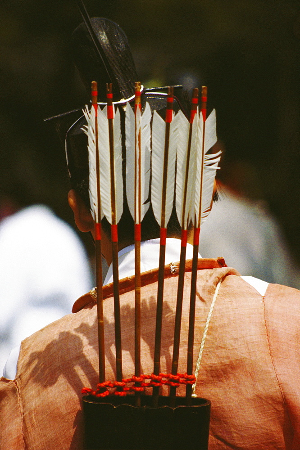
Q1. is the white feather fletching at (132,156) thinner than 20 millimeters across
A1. no

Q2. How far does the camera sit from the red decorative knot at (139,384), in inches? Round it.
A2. 29 inches or so.

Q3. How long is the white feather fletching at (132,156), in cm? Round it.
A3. 16 centimeters or so.

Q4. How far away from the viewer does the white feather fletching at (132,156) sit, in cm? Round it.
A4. It's roughly 75 centimeters from the lens.

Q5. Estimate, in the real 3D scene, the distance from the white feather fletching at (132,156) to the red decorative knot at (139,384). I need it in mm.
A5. Looks like 318 millimeters.

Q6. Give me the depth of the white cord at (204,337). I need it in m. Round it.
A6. Somewhere near 0.77 meters.

